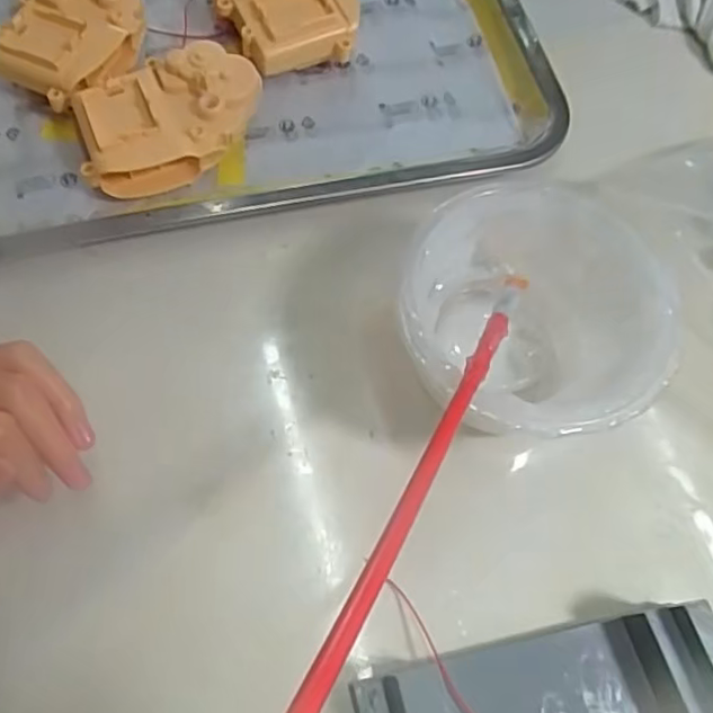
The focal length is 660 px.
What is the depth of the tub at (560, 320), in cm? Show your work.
Edges: (399, 308), (678, 310)
Physical size: about 12.6 cm
Size in pixels = sqrt((678 - 399)^2 + (310 - 308)^2) = 279 px
Depth = focal length * physical size / size in pixels = 660 * 12.6 / 279 = 29.8 cm
